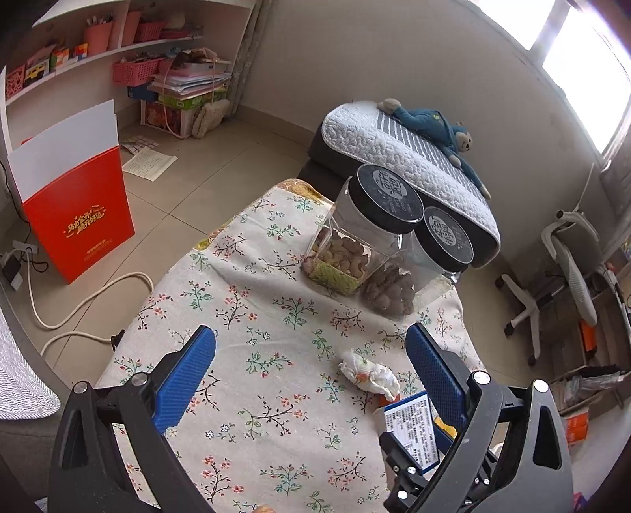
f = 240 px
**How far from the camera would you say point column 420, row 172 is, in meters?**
0.492 m

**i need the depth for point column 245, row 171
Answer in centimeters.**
85.9 cm

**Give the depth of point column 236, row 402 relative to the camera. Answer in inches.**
8.7 in

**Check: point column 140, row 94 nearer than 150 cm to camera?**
yes

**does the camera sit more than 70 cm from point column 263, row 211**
no

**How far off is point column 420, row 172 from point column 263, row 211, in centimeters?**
36.6 cm

